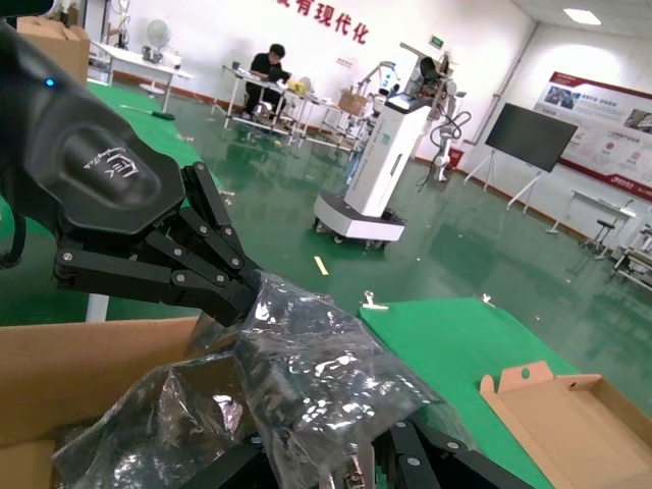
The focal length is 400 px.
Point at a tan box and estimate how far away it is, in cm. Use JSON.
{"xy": [351, 102], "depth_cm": 614.5}
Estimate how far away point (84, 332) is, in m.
0.398
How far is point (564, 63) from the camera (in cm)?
722.6
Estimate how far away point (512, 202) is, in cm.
730.7
